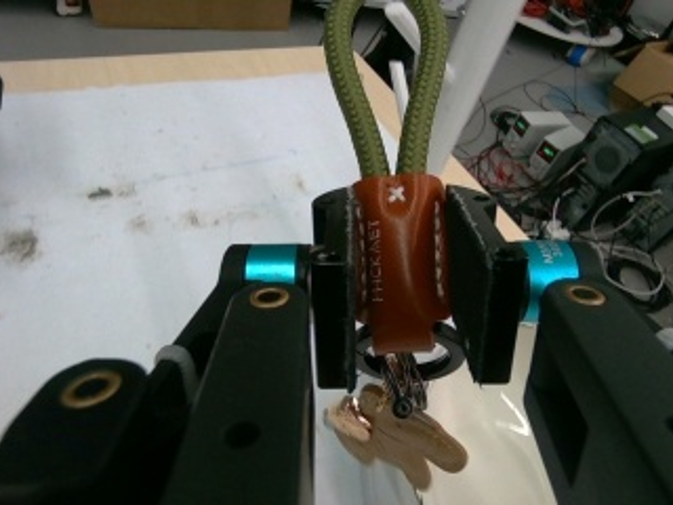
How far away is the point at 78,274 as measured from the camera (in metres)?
0.314

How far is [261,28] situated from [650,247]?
1706 millimetres

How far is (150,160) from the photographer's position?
0.396m

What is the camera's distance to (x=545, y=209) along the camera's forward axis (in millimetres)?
1510

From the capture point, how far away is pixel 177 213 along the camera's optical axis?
0.364 meters

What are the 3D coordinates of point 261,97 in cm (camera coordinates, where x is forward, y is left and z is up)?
(49.0, 7.8, 16.4)

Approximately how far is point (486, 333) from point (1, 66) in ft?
1.726

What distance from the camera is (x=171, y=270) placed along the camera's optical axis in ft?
1.082

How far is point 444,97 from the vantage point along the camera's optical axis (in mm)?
204

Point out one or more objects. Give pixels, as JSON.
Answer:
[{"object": "tan charm", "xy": [396, 436]}]

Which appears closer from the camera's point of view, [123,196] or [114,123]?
[123,196]

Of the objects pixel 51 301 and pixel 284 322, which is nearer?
pixel 284 322

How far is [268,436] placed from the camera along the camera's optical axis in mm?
50

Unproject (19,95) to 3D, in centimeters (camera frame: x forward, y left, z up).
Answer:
(41.8, 27.9, 13.9)

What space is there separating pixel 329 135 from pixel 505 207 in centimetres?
120.4

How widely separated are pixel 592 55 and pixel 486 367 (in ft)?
10.290

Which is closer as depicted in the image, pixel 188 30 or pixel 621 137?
pixel 621 137

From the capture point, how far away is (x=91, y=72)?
46.7 centimetres
